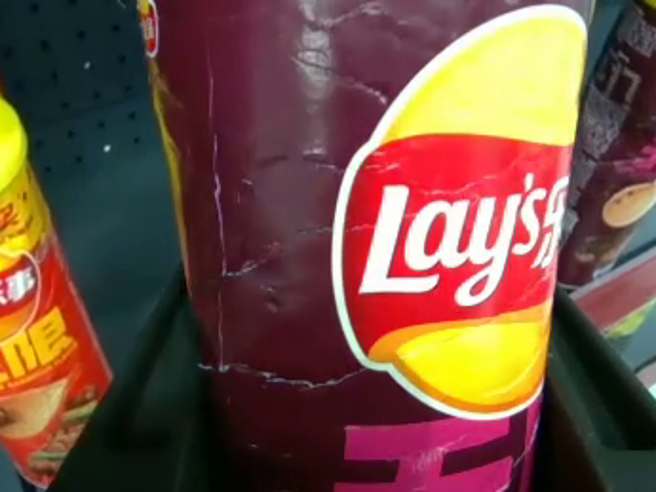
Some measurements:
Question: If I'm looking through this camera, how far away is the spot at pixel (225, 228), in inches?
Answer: The depth is 2.8 in.

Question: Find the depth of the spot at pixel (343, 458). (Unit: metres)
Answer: Looks like 0.076 m.

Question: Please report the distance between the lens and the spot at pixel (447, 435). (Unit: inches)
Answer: 3.0 in or so.

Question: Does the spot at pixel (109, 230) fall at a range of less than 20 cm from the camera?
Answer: no

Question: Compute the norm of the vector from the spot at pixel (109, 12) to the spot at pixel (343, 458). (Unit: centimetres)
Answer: Looks like 45.0 cm.

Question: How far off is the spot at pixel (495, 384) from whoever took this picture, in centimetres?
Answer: It's roughly 7.6 cm from the lens.

